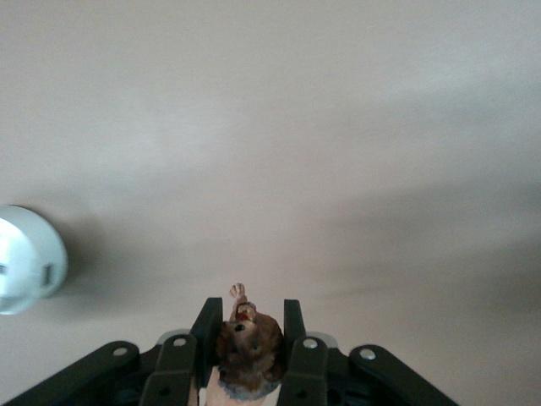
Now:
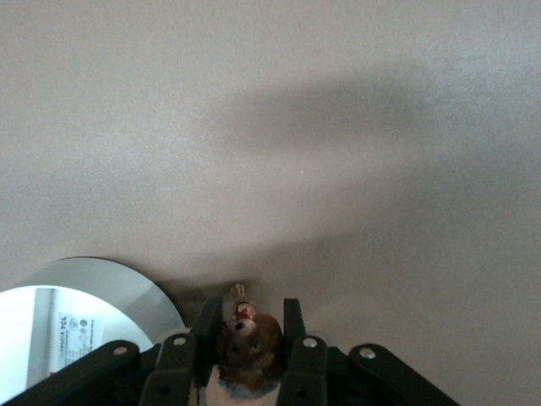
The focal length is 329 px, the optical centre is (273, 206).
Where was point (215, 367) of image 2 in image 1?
on the gripper
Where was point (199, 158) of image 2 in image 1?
[57, 153]
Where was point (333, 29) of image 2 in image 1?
[114, 90]
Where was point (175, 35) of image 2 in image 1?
[41, 92]
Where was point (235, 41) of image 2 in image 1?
[69, 95]
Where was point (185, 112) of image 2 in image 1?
[49, 130]
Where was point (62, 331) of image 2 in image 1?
out of view
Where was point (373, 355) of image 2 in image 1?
on the gripper
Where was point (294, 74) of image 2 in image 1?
[98, 112]
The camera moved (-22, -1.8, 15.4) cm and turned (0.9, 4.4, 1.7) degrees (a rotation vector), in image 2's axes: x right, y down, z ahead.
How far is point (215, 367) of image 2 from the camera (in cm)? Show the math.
Same point in image 1: it moves with the camera, so can't triangulate
Depth ≈ 13.6 cm
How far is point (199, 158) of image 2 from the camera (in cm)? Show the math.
Same point in image 1: (57, 153)
Lens distortion: small
With the camera's turn undone = (57, 153) rotated by (-0.9, -4.4, -1.7) degrees = (18, 163)
Shift in x = 18 − 199 = -181 px
Pixels from centre = 18 − 273 = -255 px
Depth = (focal length × move right − pixels from centre × move ahead) / shift = (329 × (-22) − (-255) × 15.4) / (-181) = (-7238 − (-3927)) / (-181) = -3311 / (-181) = 18.3 cm
